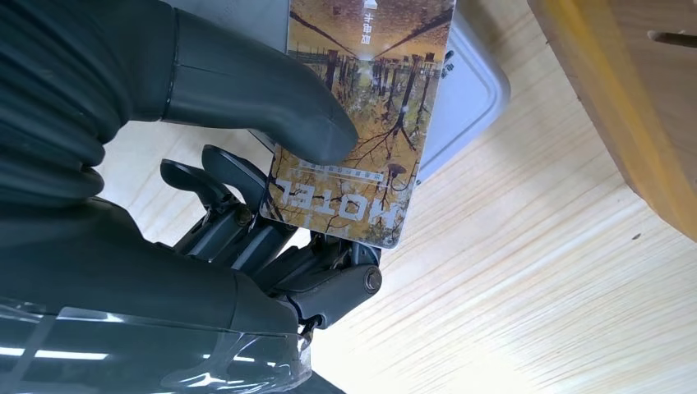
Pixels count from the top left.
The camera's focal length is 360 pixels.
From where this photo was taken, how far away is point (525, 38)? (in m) Roughly 0.156 m.
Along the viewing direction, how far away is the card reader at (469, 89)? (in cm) Roughly 14.1 cm.
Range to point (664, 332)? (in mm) Roughly 231 mm.
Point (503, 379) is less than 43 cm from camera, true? Yes.
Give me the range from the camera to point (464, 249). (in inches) Roughly 8.1 in.
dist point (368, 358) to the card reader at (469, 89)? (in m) Roughly 0.190 m.
